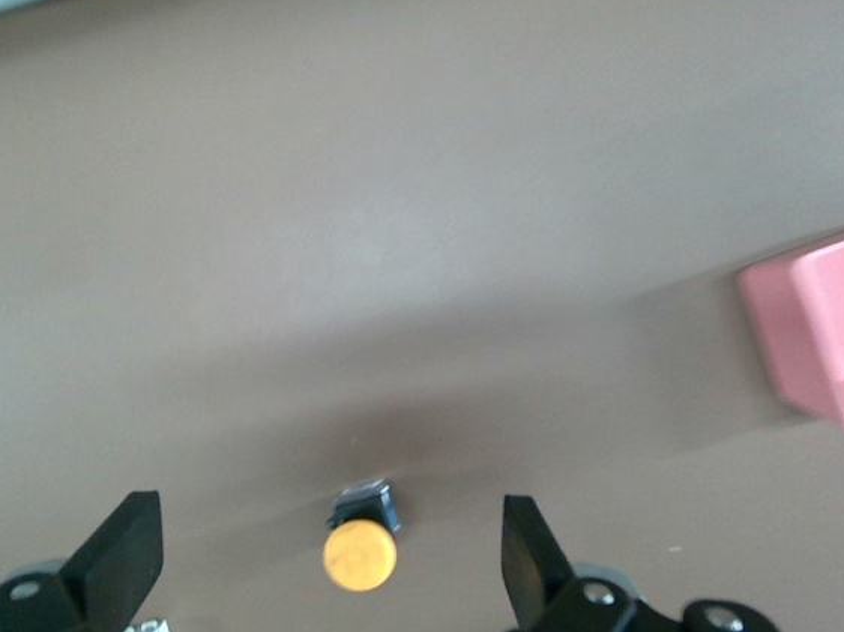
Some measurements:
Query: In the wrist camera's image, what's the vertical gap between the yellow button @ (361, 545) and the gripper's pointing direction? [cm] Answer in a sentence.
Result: Jog 9.0 centimeters down.
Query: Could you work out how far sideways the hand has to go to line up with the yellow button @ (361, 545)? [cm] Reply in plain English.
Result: 0.4 centimeters to the right to line up with the yellow button @ (361, 545).
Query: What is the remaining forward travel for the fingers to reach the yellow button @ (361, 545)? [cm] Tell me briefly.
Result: 13.9 centimeters along the approach axis.
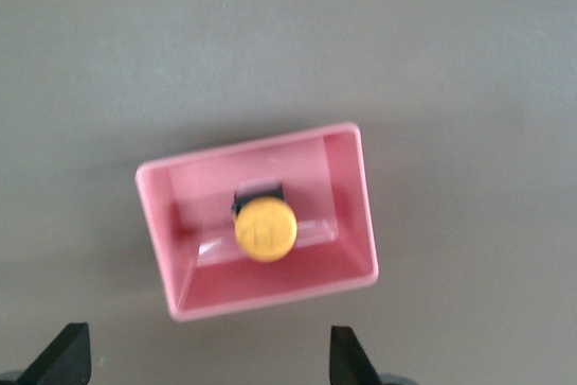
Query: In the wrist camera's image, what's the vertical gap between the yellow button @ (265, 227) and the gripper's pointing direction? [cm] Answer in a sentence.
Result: Jog 2.3 centimeters up.
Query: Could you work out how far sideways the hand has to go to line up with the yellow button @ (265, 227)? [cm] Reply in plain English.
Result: 2.7 centimeters to the right to line up with the yellow button @ (265, 227).
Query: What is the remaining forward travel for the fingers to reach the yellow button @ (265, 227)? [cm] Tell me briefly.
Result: 9.7 centimeters along the approach axis.
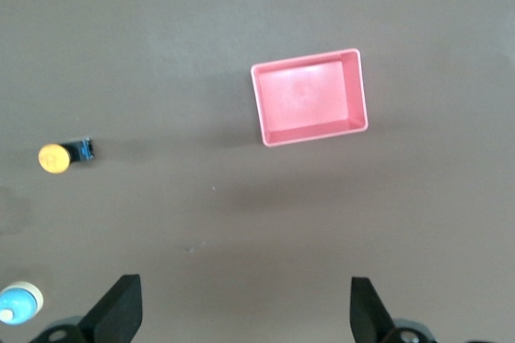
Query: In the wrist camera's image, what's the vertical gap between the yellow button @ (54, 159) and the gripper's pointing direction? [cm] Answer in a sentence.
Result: Jog 2.1 centimeters up.
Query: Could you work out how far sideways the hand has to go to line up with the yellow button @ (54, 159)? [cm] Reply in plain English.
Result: 27.3 centimeters to the left to line up with the yellow button @ (54, 159).
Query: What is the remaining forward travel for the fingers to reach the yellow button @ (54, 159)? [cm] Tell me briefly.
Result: 30.8 centimeters along the approach axis.
